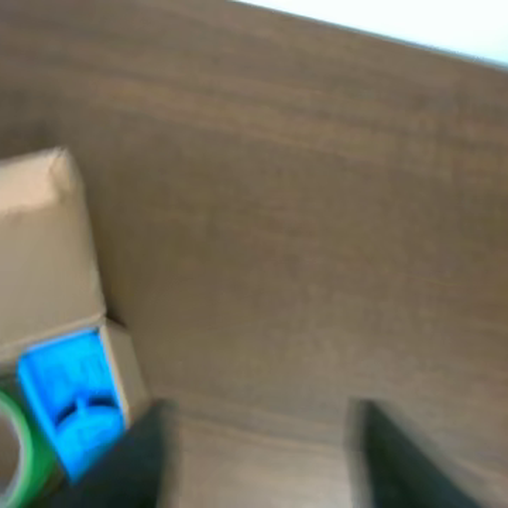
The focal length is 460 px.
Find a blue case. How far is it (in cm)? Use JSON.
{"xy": [69, 390], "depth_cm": 29.5}
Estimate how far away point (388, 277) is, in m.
0.423
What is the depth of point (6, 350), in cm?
27.2
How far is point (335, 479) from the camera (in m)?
0.376
